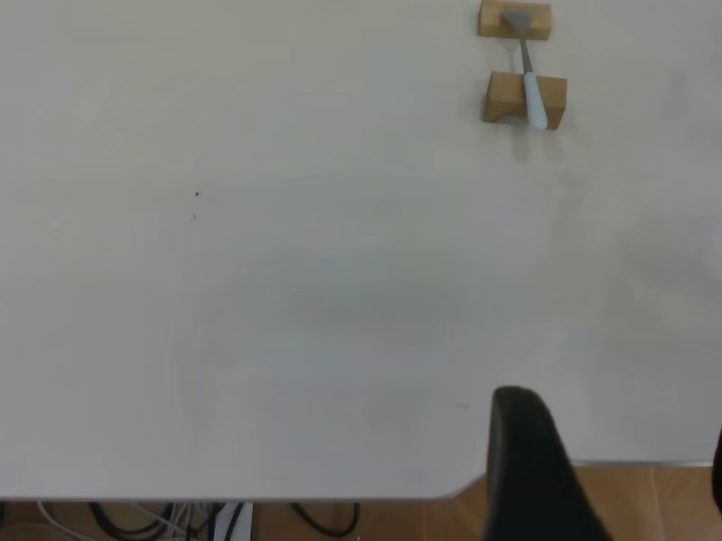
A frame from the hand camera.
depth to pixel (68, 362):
49 centimeters
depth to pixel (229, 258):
53 centimeters
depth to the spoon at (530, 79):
55 centimeters
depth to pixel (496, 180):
55 centimeters
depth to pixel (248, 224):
54 centimeters
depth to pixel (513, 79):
55 centimeters
